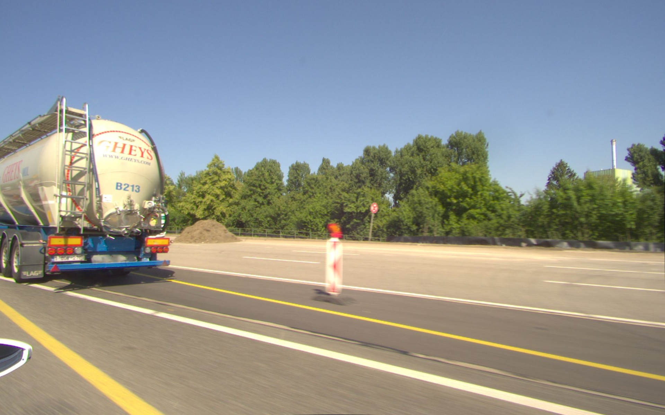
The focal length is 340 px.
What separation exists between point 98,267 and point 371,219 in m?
27.7

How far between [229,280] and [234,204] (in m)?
40.3

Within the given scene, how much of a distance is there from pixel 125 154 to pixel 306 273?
6344 millimetres

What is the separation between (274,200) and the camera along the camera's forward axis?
43.2m

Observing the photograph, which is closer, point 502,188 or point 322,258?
point 322,258

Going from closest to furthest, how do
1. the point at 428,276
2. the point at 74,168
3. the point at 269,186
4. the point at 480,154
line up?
the point at 74,168
the point at 428,276
the point at 269,186
the point at 480,154

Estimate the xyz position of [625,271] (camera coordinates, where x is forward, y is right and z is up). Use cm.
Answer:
(1179, 1014, -193)

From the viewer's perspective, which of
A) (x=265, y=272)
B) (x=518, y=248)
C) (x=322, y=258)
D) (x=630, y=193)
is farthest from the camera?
(x=630, y=193)

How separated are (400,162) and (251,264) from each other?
5631cm

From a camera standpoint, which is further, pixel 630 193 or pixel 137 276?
pixel 630 193

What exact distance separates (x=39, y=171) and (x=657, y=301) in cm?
1403

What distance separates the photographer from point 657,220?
2087 cm

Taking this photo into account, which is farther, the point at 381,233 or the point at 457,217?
the point at 381,233

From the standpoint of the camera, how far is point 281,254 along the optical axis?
17.1m

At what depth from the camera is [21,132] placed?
902cm

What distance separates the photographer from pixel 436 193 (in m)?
34.1

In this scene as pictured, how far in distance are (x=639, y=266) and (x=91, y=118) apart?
60.1 feet

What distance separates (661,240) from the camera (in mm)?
25052

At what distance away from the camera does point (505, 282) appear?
32.2 feet

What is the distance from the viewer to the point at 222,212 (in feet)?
148

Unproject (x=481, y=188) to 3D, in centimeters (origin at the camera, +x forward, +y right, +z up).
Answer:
(2964, 1298, 210)

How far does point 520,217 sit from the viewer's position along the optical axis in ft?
85.1

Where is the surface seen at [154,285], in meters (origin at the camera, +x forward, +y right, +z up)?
(8.17, -4.28, -1.64)
